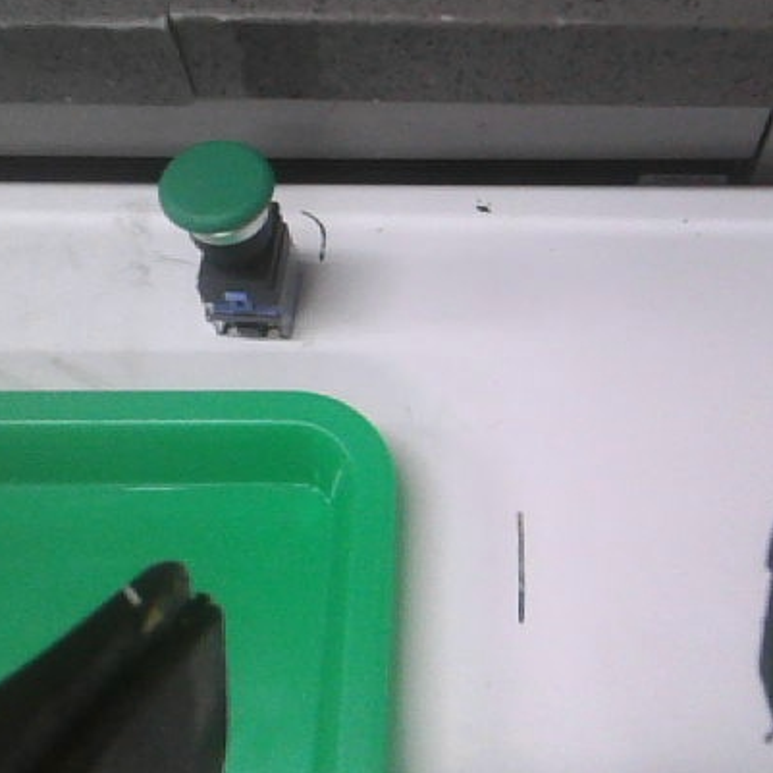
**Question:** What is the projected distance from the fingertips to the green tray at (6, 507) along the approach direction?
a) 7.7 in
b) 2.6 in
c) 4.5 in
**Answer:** a)

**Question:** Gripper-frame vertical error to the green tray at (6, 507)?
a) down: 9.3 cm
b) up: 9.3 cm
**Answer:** a)

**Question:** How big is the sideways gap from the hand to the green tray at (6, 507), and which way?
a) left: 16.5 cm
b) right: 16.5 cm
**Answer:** a)

